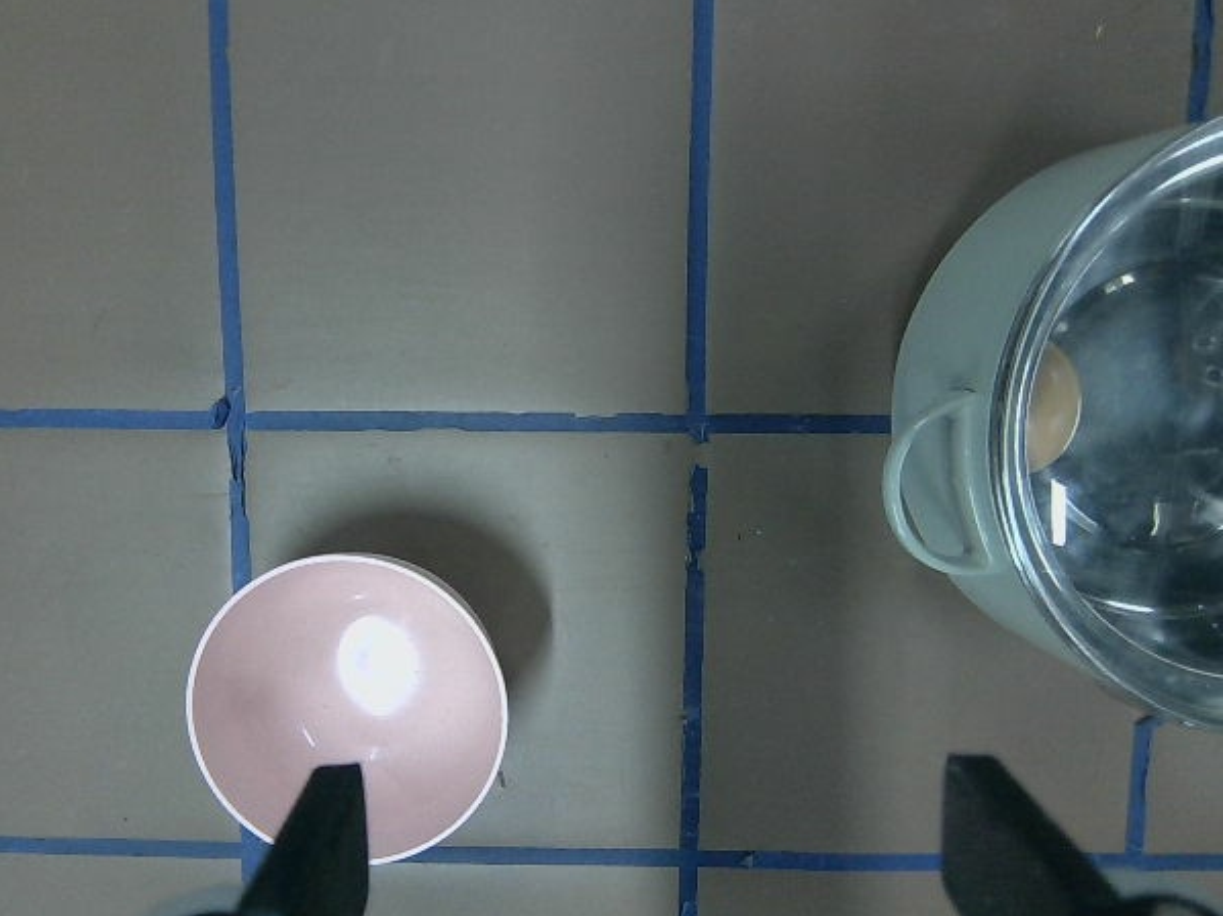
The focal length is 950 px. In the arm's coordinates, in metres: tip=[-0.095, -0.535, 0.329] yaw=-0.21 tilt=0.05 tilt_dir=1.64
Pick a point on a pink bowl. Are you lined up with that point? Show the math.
Pink bowl: at (344, 657)
Going straight down, the gripper lands at: (611, 510)
Gap right in the picture ≈ -0.143 m
Gap up in the picture ≈ -0.073 m
Picture right, in the arm's axes = (cos(yaw), sin(yaw)) = (cos(-0.21), sin(-0.21)) = (0.978, -0.208)
Picture up, in the arm's axes = (-sin(yaw), cos(yaw)) = (0.208, 0.978)
Move = gap right × picture right + gap up × picture up = -0.143 × (0.978, -0.208) + (-0.073) × (0.208, 0.978) = (-0.155, -0.042) m
Target = tip + move = (-0.095, -0.535) + (-0.155, -0.042) = (-0.250, -0.577) m
Distance to move = √((-0.155)² + (-0.042)²) = 0.161 m
Lined up (within 0.02 m)? 0.161 ≥ 0.02, so no
